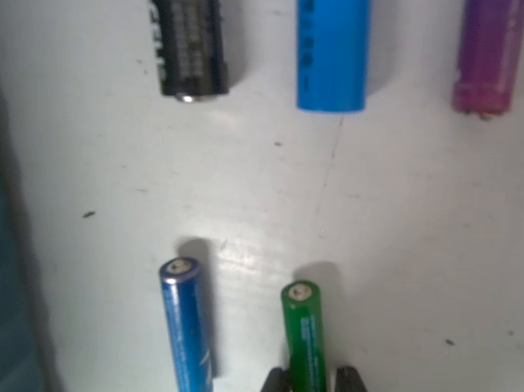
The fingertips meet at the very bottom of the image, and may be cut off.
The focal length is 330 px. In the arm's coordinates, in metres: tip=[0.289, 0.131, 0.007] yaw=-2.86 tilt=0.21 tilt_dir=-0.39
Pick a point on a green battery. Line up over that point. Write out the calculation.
Green battery: at (304, 339)
Where the gripper would land: (305, 387)
Offset right in the image ≈ 0.001 m
Offset up in the image ≈ 0.021 m
Image right, in the arm's axes = (cos(yaw), sin(yaw)) = (cos(-2.86), sin(-2.86)) = (-0.961, -0.278)
Image up, in the arm's axes = (-sin(yaw), cos(yaw)) = (0.278, -0.961)
Move = offset right × image right + offset up × image up = 0.001 × (-0.961, -0.278) + 0.021 × (0.278, -0.961) = (0.005, -0.020) m
New position = tip + move = (0.289, 0.131) + (0.005, -0.020) = (0.294, 0.111) m
Length of the move = √(0.005² + (-0.020)²) = 0.021 m
Lined up to begin with (within 0.02 m)? 0.021 ≥ 0.02, so no
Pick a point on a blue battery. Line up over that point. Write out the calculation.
Blue battery: at (186, 330)
Where the gripper would land: (305, 387)
Offset right in the image ≈ -0.032 m
Offset up in the image ≈ 0.019 m
Image right, in the arm's axes = (cos(yaw), sin(yaw)) = (cos(-2.86), sin(-2.86)) = (-0.961, -0.278)
Image up, in the arm's axes = (-sin(yaw), cos(yaw)) = (0.278, -0.961)
Move = offset right × image right + offset up × image up = -0.032 × (-0.961, -0.278) + 0.019 × (0.278, -0.961) = (0.036, -0.009) m
New position = tip + move = (0.289, 0.131) + (0.036, -0.009) = (0.325, 0.122) m
Length of the move = √(0.036² + (-0.009)²) = 0.037 m
Lined up to begin with (within 0.02 m)? 0.037 ≥ 0.02, so no
